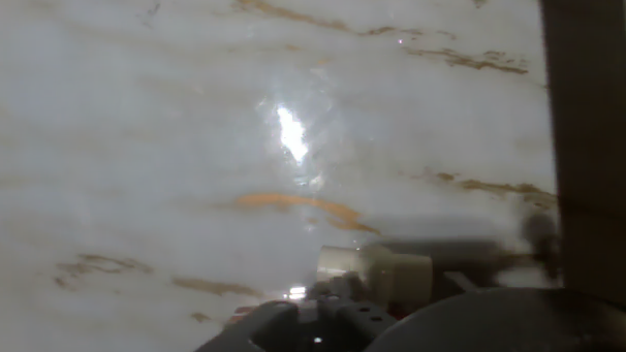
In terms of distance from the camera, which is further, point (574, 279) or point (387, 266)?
point (574, 279)

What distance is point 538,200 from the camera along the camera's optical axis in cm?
34.1

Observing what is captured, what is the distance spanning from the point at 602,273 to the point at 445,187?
0.422 feet

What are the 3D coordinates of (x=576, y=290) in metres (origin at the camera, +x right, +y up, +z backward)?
(0.192, -0.083, -0.340)

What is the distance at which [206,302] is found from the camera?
347 millimetres

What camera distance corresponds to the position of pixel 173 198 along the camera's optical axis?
13.71 inches

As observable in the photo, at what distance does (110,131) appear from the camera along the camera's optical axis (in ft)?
1.148

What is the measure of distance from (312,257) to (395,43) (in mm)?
169

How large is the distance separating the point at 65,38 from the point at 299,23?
17.5cm

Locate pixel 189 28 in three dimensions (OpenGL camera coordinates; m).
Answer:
(-0.092, 0.110, -0.350)

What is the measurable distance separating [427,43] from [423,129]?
0.063 metres

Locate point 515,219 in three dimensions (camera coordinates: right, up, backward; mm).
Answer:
(148, -32, -341)

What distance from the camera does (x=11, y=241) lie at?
351 mm

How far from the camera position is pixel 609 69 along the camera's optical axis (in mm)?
339

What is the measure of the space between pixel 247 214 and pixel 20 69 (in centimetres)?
20.2

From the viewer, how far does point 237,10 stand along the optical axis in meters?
0.349

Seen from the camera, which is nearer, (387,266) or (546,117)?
(387,266)

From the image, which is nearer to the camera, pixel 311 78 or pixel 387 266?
pixel 387 266

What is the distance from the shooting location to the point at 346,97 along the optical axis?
345 mm

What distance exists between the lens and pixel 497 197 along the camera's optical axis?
34.2 cm

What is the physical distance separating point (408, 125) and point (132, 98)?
206 mm
